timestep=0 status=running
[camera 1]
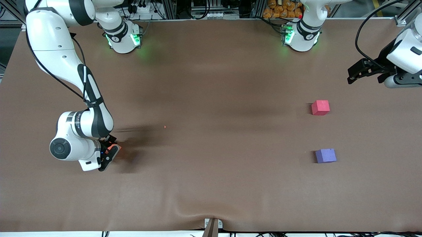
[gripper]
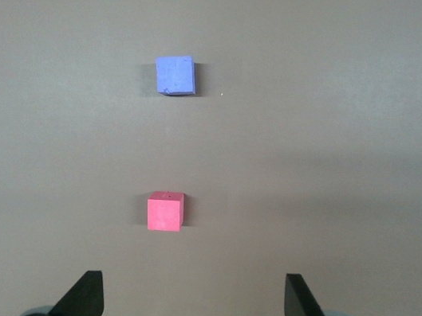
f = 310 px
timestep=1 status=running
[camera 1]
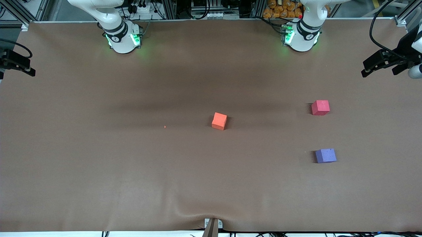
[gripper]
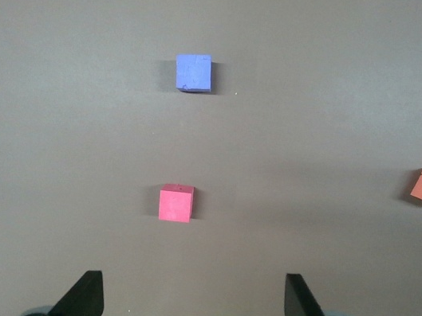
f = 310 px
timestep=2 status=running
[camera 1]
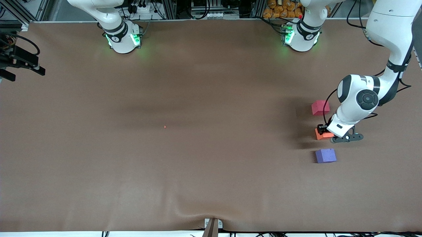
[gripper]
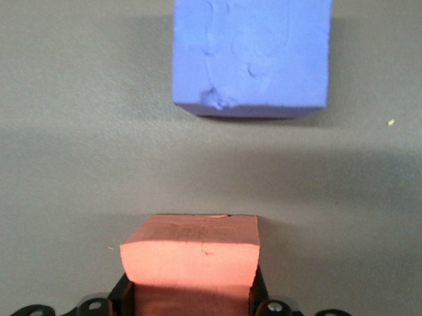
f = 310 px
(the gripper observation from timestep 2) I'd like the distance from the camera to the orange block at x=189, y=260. From the lens, the orange block at x=189, y=260 is about 123mm away.
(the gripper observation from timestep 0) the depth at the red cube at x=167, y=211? The z-distance from the camera to the red cube at x=167, y=211 is 566mm.
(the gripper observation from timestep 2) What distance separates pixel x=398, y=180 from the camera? The range from the camera to pixel x=398, y=180 is 176mm.
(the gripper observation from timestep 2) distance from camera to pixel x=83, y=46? The estimated depth of pixel x=83, y=46 from the camera is 189mm.
